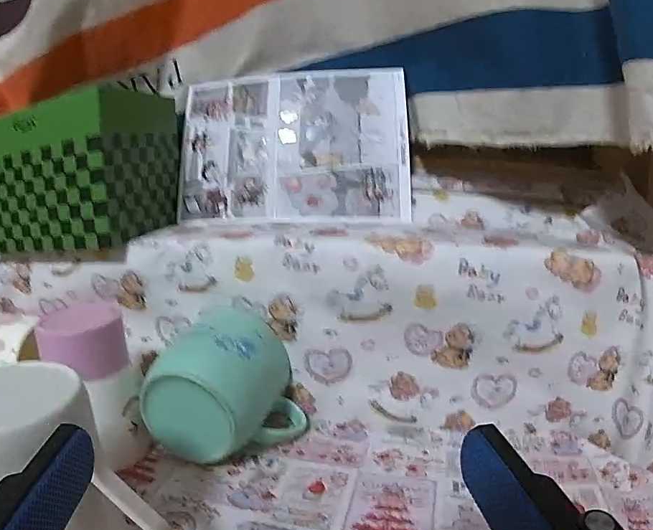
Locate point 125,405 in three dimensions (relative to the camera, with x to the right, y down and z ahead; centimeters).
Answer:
(-13.7, 9.6, 27.0)

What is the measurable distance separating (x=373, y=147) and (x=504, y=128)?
13.1 cm

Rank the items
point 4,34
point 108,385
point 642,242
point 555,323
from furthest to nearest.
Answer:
point 4,34
point 642,242
point 555,323
point 108,385

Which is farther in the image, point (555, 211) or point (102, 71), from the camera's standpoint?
point (102, 71)

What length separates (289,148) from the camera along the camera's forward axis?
420mm

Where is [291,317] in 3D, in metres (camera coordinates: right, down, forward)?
(-0.026, 0.039, 0.329)

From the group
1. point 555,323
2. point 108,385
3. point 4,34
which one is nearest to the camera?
point 108,385

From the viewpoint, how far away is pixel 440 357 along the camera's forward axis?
0.32 meters

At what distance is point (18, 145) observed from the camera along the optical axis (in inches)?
12.29

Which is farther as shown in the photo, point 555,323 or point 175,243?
point 175,243

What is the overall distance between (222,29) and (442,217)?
305mm

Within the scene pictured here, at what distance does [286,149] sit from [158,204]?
13.4cm

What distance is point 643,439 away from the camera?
26.8cm

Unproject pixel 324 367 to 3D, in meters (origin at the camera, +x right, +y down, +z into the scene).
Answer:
(-0.001, 0.079, 0.336)

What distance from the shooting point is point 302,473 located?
0.28 m

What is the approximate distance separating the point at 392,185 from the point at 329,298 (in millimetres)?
145

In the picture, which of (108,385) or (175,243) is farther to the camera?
(175,243)

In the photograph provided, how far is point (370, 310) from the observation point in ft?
1.05

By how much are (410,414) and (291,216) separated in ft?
0.68

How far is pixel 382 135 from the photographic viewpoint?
41.5 cm

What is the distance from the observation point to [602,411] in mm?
303

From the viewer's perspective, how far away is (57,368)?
17.0cm

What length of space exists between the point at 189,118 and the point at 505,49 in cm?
32.2
